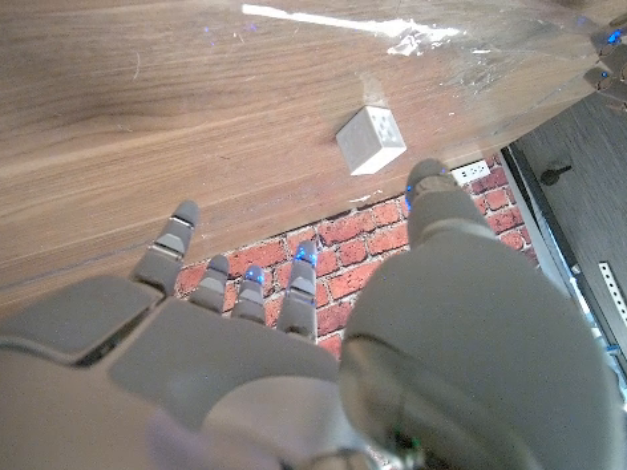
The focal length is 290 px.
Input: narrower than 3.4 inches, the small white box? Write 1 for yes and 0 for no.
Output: 1
